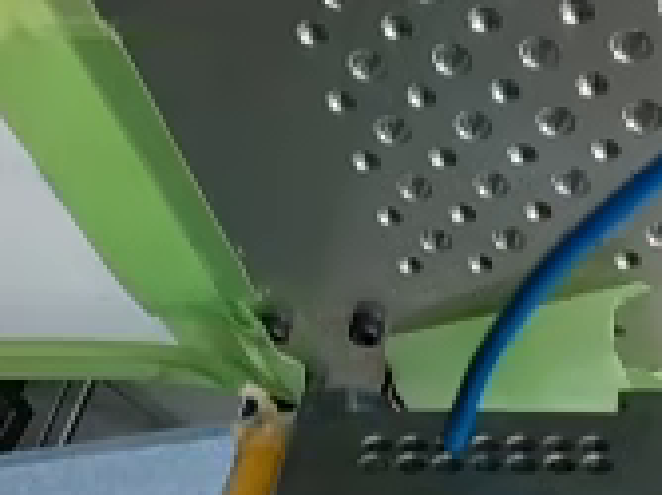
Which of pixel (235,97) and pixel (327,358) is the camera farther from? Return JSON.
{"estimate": "pixel (327,358)"}
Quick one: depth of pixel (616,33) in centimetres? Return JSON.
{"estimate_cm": 25.0}
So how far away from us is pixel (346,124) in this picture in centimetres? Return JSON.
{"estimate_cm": 29.1}
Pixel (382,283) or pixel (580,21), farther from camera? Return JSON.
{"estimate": "pixel (382,283)"}
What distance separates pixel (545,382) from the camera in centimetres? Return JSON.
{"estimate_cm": 33.3}
